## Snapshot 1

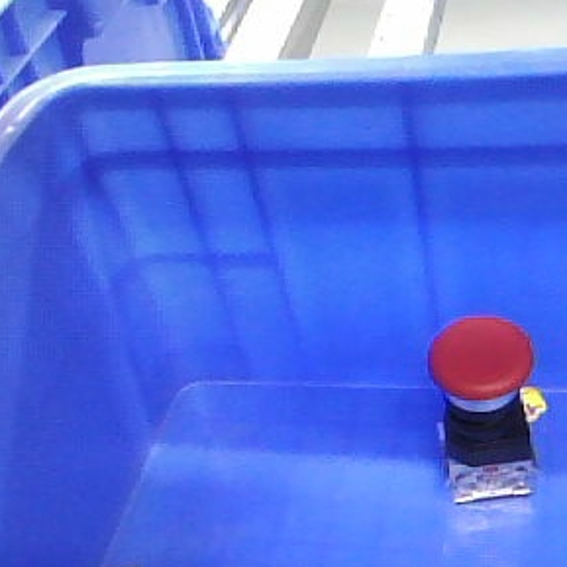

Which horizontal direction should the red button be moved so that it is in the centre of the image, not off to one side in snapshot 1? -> left
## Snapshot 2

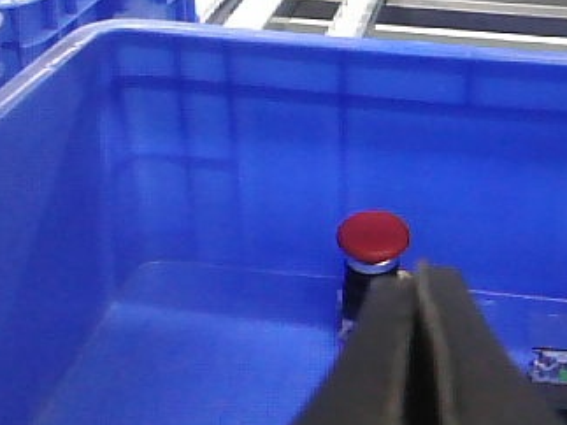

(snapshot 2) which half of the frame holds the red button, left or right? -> right
